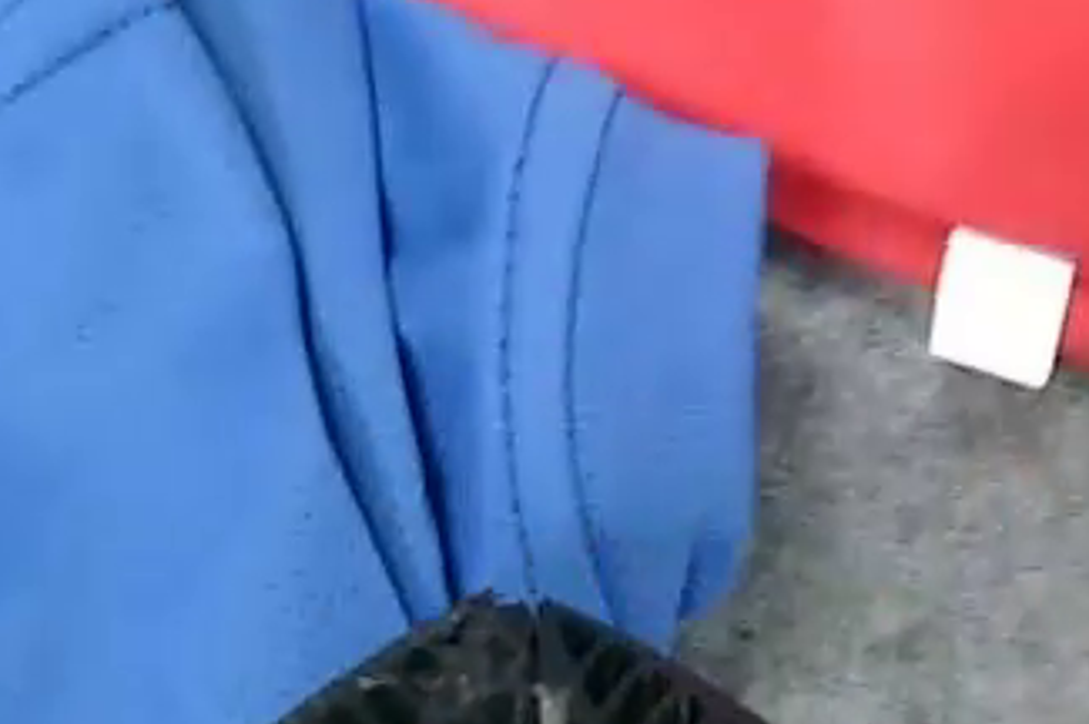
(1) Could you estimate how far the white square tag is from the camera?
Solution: 17.1 centimeters
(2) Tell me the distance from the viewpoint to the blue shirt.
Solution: 14.3 centimeters
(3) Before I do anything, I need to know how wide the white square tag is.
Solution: 1.5 centimeters
